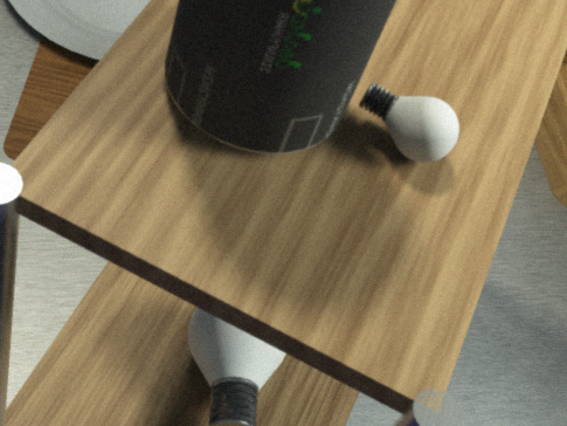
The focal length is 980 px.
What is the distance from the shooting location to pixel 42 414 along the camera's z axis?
518mm

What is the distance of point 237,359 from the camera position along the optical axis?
1.694ft

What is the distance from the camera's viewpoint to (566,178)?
102.7cm

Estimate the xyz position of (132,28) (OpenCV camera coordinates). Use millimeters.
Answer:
(-61, -75, 394)

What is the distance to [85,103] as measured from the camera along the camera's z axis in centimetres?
36.4

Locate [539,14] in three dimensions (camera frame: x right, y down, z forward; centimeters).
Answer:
(12.1, -9.4, 46.8)

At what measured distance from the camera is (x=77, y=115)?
360 mm

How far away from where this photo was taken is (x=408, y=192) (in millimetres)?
380

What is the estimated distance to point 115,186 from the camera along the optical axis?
34.5 centimetres

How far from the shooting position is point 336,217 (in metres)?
0.36

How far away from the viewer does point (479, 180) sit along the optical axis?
393 mm

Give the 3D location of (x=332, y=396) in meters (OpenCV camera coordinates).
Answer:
(0.029, 0.107, 0.571)
